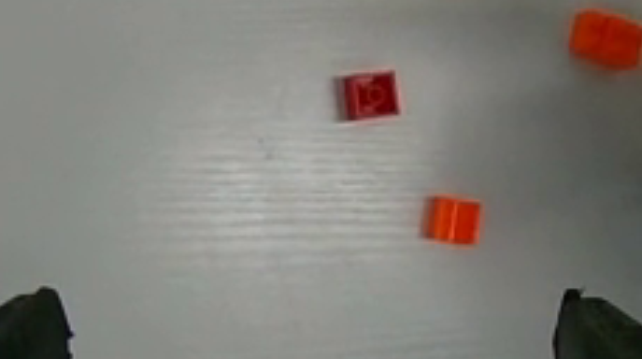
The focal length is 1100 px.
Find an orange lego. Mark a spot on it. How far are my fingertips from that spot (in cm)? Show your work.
Where the fingertips would meet: at (305, 320), depth ~ 14.9 cm
Orange lego: at (604, 40), depth ~ 41.4 cm
Forward = object depth - fingertip depth = 41.4 - 14.9 = 26.5 cm
Right of the fingertips ~ 10.0 cm
Down from the fingertips ~ -7.2 cm
Distance = sqrt(forward**2 + right**2 + down**2) = sqrt(26.5**2 + 10.0**2 + (-7.2)**2) = 29.2 cm
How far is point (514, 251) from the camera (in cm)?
41.0
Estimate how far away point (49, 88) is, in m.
0.353
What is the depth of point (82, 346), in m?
0.355
